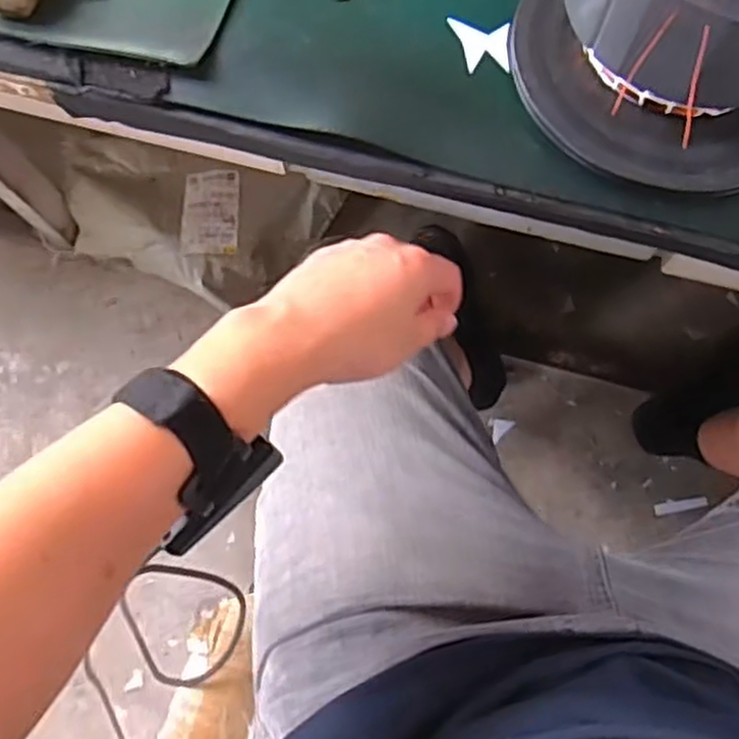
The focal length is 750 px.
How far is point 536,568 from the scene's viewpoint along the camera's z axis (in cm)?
49.9

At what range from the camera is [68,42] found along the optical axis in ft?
1.509

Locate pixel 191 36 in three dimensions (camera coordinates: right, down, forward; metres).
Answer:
(-0.111, -0.209, 0.452)

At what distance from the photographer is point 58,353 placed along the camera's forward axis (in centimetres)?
124.2

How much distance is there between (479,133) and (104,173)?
786 mm

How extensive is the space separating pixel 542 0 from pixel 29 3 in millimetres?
324

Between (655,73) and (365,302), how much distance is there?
8.37 inches

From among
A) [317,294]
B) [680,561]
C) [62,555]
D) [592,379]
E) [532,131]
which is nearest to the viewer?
[62,555]

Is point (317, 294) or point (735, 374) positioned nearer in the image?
point (317, 294)

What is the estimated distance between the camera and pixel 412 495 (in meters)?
0.518

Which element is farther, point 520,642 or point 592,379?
point 592,379

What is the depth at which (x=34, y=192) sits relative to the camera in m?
1.029

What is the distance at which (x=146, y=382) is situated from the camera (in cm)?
34.8

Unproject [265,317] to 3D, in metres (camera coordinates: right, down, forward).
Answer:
(-0.051, -0.028, 0.383)

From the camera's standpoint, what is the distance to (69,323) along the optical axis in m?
1.248

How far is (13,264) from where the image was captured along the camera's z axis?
49.61 inches

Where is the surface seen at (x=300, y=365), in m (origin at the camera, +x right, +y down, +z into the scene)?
(-0.033, -0.004, 0.378)

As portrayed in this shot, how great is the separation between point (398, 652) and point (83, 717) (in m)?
0.800

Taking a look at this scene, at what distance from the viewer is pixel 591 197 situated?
0.430 metres

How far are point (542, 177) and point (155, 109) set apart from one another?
24.1 cm

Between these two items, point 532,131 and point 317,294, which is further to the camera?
point 532,131

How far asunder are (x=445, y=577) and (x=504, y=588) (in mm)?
37

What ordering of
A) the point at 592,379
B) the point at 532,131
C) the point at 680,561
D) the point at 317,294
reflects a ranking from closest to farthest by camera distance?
the point at 317,294
the point at 532,131
the point at 680,561
the point at 592,379
